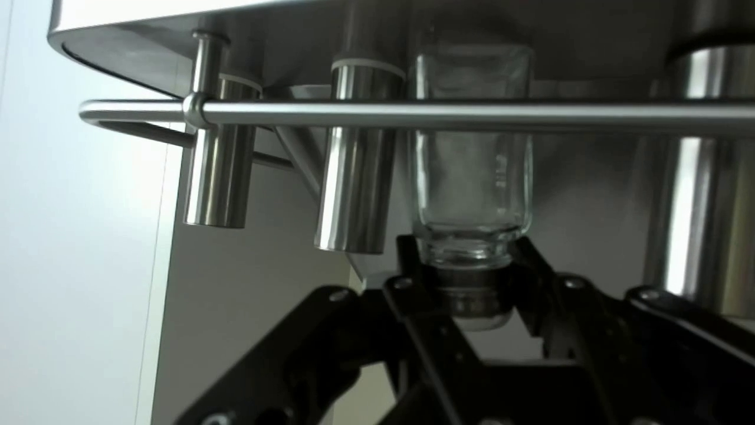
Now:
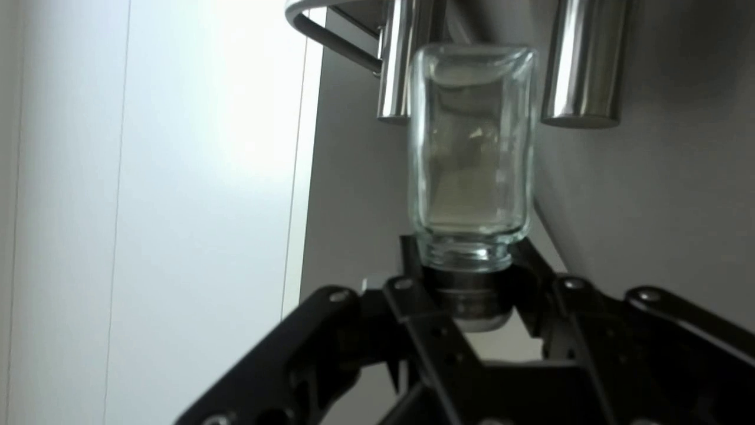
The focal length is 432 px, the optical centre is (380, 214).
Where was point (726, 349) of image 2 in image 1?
on the gripper
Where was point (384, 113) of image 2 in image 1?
[189, 220]
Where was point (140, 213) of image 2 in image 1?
[4, 277]
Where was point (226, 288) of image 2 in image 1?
[86, 364]
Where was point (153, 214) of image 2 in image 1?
[18, 279]
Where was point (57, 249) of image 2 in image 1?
out of view
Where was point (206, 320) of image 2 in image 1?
[64, 399]
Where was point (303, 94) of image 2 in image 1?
[166, 167]
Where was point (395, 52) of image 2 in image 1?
[200, 161]
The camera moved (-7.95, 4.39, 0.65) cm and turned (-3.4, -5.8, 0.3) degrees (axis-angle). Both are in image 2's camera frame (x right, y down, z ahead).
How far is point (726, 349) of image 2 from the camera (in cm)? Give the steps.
Same point in image 1: it moves with the camera, so can't triangulate
Depth ≈ 9.7 cm
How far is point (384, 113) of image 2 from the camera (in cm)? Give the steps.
Same point in image 1: (189, 220)
Lens distortion: small
Without the rotation = (189, 220) rotated by (3.4, 5.8, -0.3) degrees = (239, 195)
Parallax in x = 239 - 384 = -145 px
Pixels from centre = 239 - 380 = -141 px
Depth = (focal length × move right - pixels from centre × move ahead) / parallax = (432 × (-7.95) - (-141) × 0.65) / (-145) = (-3434.4 - (-91.65)) / (-145) = -3342.75 / (-145) = 23.1 cm
